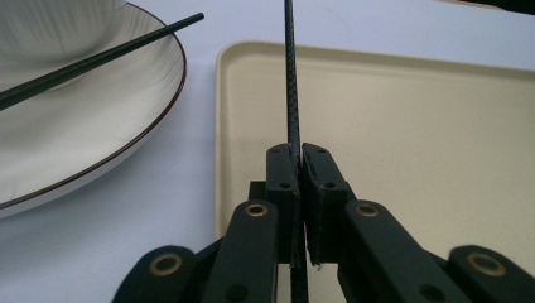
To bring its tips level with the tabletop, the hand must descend 0.033 m.
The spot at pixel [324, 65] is 0.000 m above the tabletop.
